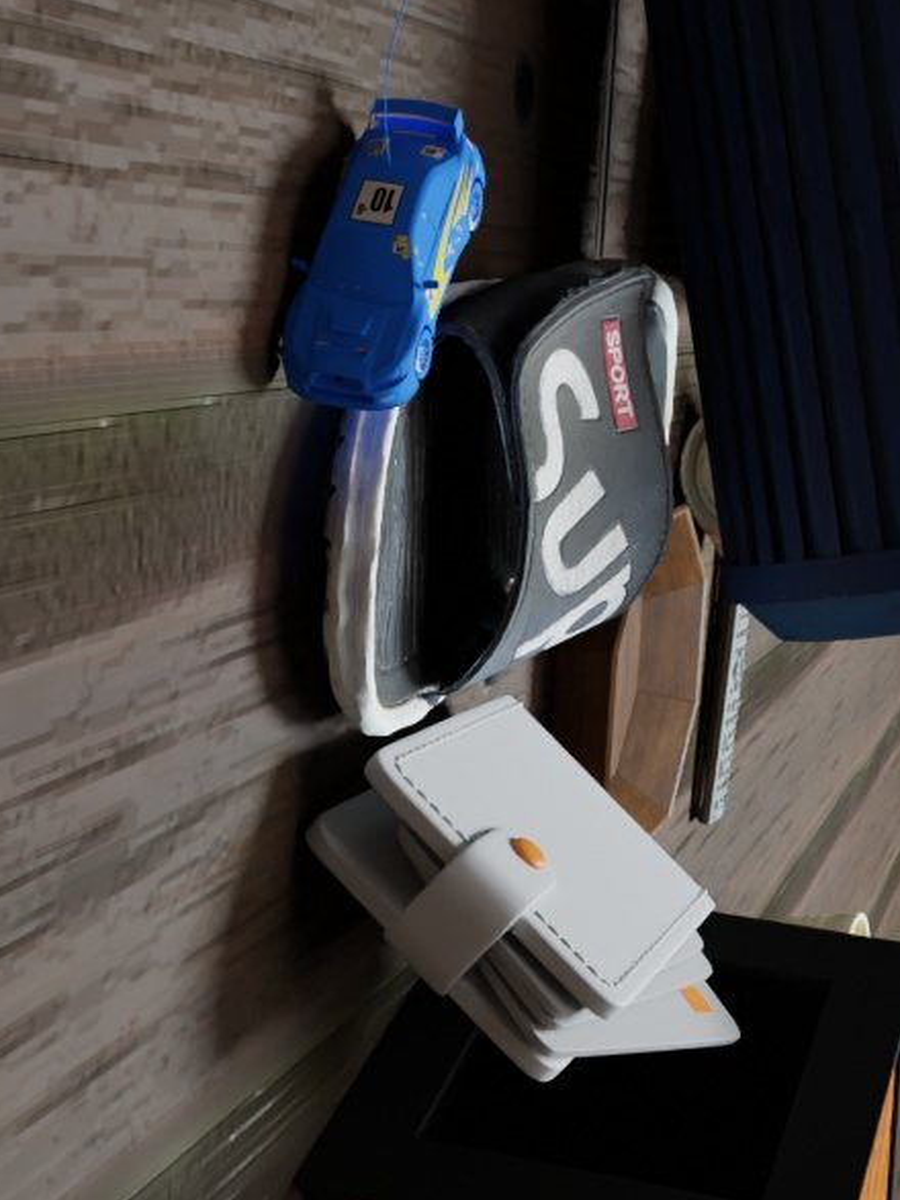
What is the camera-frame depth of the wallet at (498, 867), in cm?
49.3
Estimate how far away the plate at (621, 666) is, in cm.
68.5
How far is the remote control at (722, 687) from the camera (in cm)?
88.1
